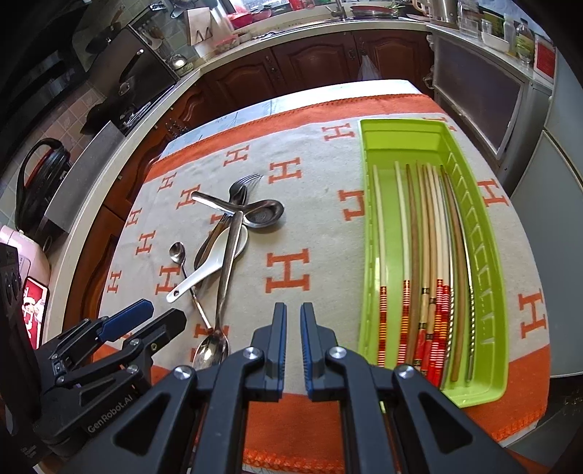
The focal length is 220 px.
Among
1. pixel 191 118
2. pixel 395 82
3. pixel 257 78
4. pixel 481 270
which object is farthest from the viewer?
pixel 257 78

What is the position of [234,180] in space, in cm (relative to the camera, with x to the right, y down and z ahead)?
(-8.9, -10.9, 32.1)

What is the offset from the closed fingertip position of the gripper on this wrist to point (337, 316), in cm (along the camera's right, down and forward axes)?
(3.9, 2.1, 6.0)

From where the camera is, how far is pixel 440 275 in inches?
6.58

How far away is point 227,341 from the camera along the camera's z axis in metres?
0.207

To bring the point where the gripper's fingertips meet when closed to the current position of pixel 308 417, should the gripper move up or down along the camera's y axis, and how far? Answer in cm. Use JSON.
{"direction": "down", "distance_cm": 10.6}

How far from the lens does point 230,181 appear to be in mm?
324

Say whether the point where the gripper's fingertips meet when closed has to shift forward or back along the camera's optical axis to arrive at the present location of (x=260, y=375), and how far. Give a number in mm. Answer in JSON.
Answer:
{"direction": "back", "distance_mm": 59}

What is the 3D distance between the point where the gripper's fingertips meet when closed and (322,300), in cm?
7.7

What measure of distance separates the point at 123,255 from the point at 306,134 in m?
0.402

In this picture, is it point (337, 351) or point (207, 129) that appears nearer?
point (337, 351)

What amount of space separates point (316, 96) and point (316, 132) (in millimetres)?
160

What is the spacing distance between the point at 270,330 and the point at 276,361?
0.81 inches

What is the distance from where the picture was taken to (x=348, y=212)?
0.771 ft

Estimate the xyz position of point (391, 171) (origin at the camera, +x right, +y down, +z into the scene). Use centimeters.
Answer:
(12.1, -9.8, 24.0)

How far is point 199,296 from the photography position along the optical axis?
0.244m

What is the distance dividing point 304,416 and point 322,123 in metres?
0.398

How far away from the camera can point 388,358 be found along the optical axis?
0.515 feet

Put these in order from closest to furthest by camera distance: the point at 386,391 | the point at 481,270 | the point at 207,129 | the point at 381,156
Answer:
the point at 386,391, the point at 481,270, the point at 381,156, the point at 207,129

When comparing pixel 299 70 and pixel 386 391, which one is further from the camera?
pixel 299 70

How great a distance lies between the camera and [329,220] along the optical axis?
237 millimetres

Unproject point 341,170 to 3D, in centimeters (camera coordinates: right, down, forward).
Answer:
(6.3, -10.2, 26.6)

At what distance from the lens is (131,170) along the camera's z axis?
1.596ft

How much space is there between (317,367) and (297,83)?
3.702 feet

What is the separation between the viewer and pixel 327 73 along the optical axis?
0.776 metres

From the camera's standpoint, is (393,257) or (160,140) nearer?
(393,257)

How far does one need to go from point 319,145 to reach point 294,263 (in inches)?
7.42
